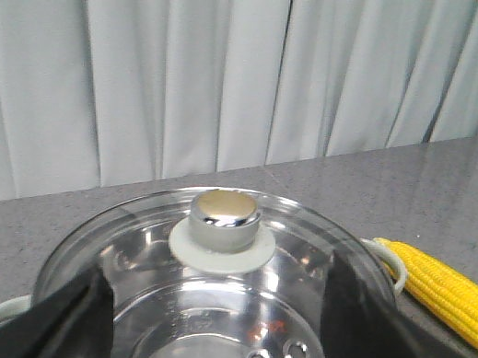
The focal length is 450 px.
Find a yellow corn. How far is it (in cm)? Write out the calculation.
Location: (460, 303)
Edge pixels: (429, 310), (459, 273)
Size in pixels = √((459 − 429)² + (310 − 273)²) = 48 px
Real size ≈ 4.9 cm
Distance = focal length × real size / size in pixels = 450 × 4.9 / 48 = 45.9 cm
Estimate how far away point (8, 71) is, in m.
0.54
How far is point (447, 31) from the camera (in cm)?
78.9
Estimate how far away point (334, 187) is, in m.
0.73
